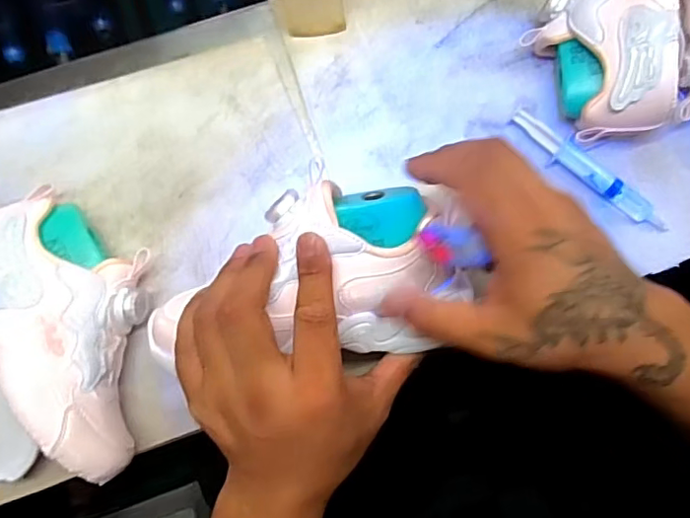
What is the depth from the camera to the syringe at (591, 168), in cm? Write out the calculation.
Opposite edges: (513, 114), (664, 229)
Actual size across the line of sight ≈ 14.1 cm
Apparent size = √((664 - 513)² + (229 - 114)²) = 190 px
Focal length ≈ 550 px
Distance = focal length · actual size / apparent size = 550 · 14.1 / 190 = 40.8 cm
